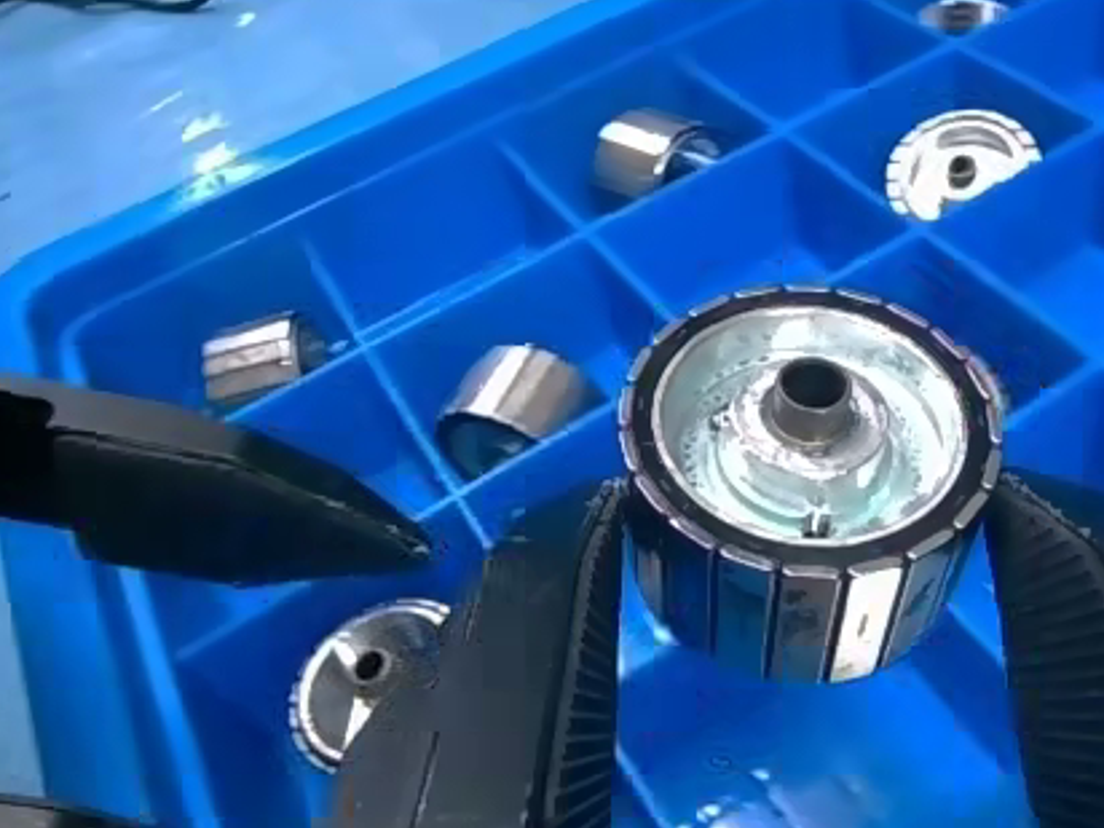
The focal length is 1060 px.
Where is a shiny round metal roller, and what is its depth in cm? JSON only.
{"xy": [807, 430], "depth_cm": 10.0}
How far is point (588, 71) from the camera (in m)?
0.253
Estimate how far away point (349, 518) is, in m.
0.147
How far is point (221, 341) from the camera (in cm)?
22.3
